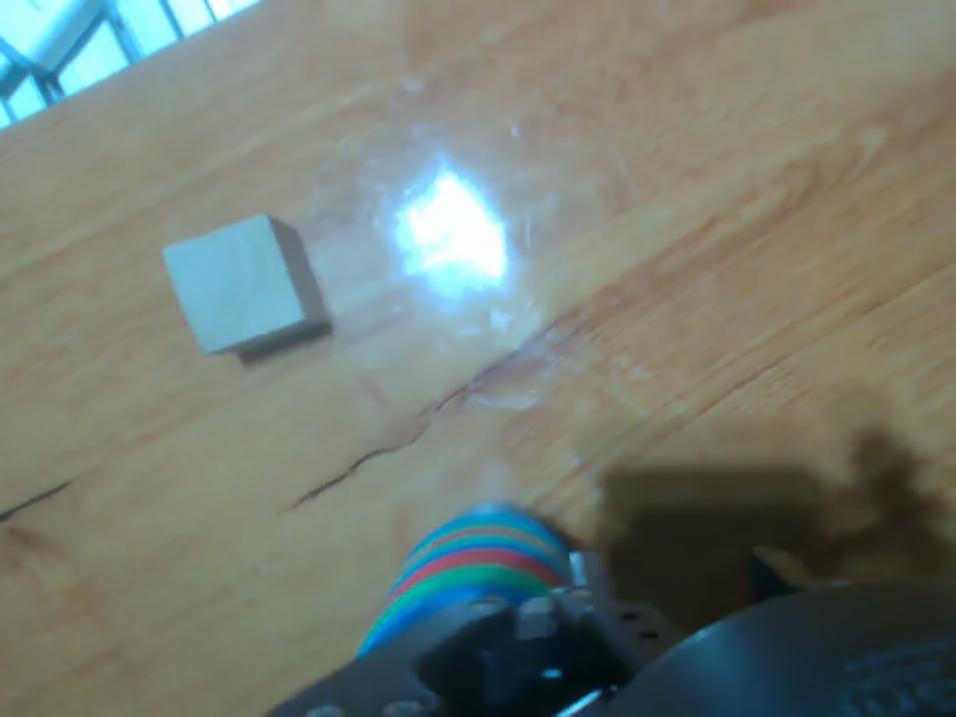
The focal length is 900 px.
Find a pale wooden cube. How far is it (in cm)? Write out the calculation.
Position in the image: (241, 275)
Endpoints: (225, 227), (266, 346)
Size in the image = √((266 − 225)² + (346 − 227)²) = 126 px
True size ≈ 5.4 cm
Distance from the camera = focal length × true size ÷ size in the image = 900 × 5.4 ÷ 126 = 38.6 cm
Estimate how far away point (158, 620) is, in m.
0.44
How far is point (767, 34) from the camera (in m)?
0.44
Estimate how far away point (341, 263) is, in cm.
43.8
